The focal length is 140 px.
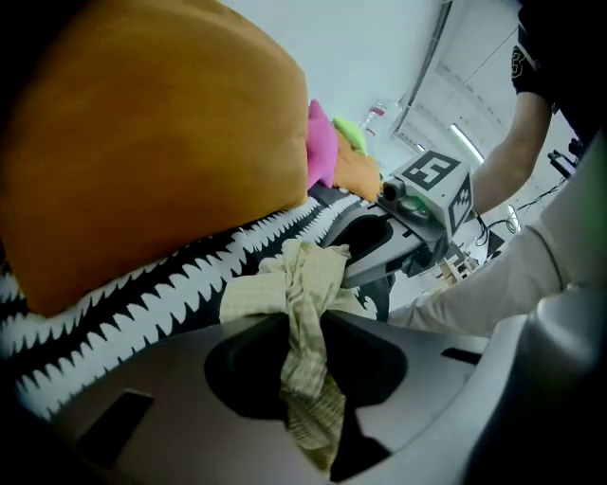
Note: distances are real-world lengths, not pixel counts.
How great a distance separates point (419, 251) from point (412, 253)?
11 mm

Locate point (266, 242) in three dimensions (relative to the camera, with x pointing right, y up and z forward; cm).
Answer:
(-5.6, -0.4, 21.0)

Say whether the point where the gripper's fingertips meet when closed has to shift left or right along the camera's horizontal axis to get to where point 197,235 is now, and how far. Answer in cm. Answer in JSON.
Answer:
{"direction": "left", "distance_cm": 14.1}

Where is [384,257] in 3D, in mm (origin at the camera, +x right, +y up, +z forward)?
(75, -16, 122)

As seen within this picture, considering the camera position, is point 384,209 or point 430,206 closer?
point 430,206

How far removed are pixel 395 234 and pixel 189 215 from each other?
22.3 centimetres

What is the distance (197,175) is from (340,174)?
718 millimetres

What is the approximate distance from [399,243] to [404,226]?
2.5cm

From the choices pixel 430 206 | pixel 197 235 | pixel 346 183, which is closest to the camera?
pixel 430 206

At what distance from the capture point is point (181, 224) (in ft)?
0.44

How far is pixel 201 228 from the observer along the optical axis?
0.513 feet

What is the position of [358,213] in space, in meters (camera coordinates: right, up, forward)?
(0.076, 0.037, 0.188)

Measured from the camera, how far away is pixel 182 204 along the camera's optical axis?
12.4cm

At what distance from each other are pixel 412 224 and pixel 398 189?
0.04m

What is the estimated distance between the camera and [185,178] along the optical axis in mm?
115

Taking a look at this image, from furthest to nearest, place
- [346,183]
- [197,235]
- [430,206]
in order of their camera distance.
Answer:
1. [346,183]
2. [197,235]
3. [430,206]

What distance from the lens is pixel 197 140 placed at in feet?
0.35

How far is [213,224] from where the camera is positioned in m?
0.17

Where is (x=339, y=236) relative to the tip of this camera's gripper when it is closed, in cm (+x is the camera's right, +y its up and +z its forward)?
(3.7, 5.8, 7.1)

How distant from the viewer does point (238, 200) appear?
17.8 cm

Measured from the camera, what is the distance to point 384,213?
16.3 centimetres

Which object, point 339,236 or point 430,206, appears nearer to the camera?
point 430,206

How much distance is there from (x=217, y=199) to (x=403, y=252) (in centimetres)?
20.9

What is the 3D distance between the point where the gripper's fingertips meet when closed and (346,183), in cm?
78.1

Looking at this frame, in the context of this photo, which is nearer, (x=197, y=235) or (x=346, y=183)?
(x=197, y=235)

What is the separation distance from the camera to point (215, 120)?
110 mm
